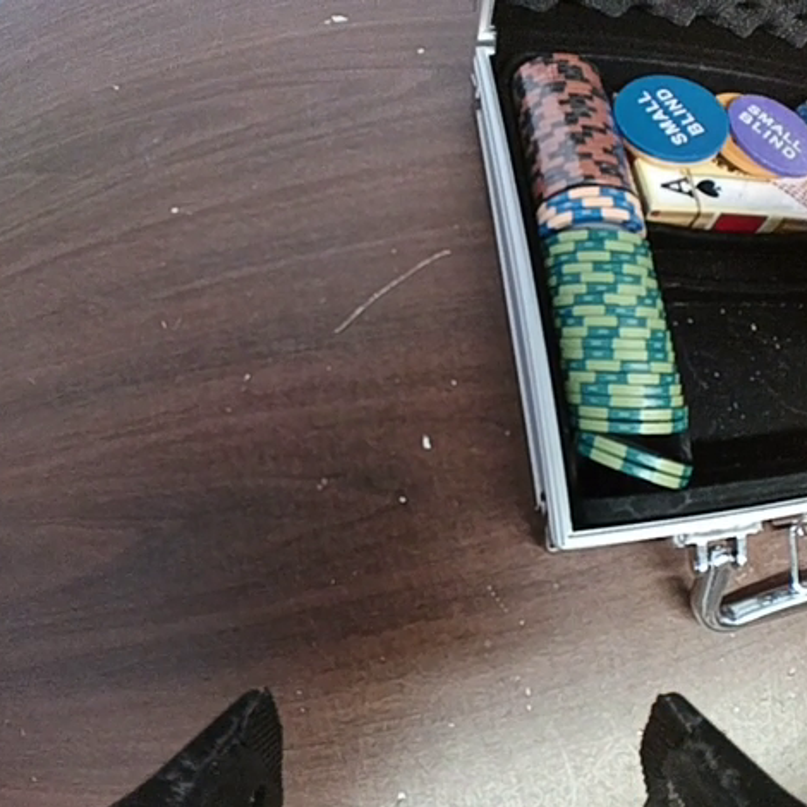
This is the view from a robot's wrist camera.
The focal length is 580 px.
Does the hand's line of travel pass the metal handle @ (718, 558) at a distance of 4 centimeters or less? no
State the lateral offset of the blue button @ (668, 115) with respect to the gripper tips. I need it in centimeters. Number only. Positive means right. +8
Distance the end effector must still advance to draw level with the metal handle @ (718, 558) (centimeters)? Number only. 8
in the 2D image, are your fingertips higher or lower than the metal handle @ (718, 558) lower
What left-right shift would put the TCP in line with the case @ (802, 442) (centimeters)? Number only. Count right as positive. +14
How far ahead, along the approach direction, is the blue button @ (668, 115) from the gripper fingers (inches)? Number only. 7
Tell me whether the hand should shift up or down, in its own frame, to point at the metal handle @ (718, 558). down
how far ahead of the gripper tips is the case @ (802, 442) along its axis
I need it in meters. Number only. 0.12
